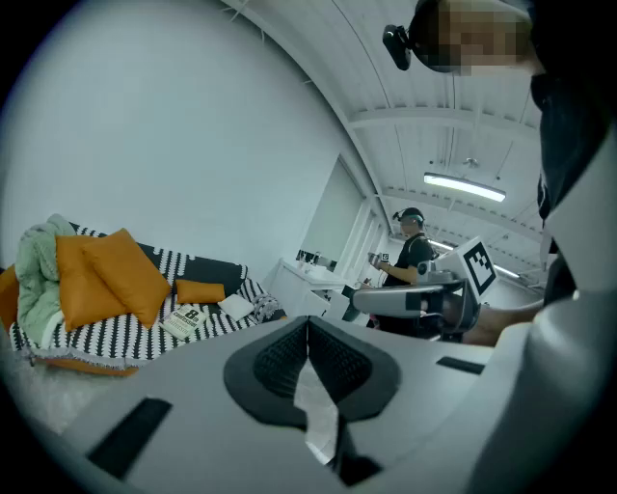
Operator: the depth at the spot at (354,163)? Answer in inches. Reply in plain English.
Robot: Looking through the camera, the spot at (354,163) is about 89.9 inches away.
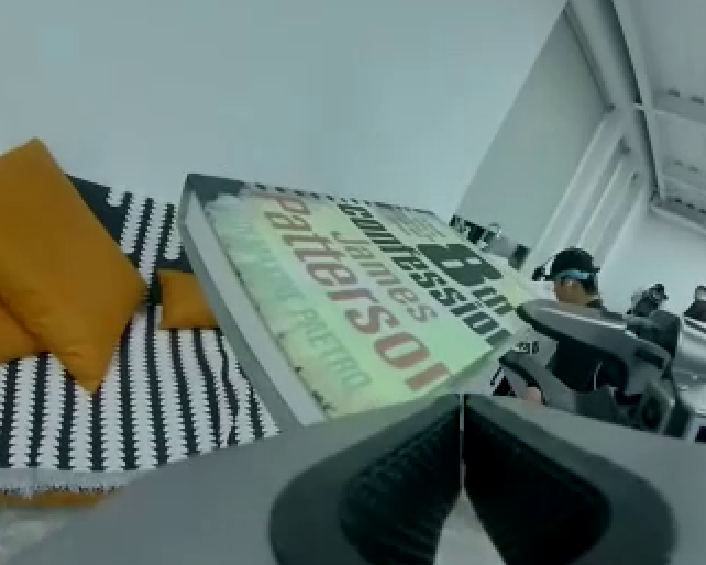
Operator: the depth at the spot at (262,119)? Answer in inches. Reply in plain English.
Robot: Looking through the camera, the spot at (262,119) is about 40.9 inches away.
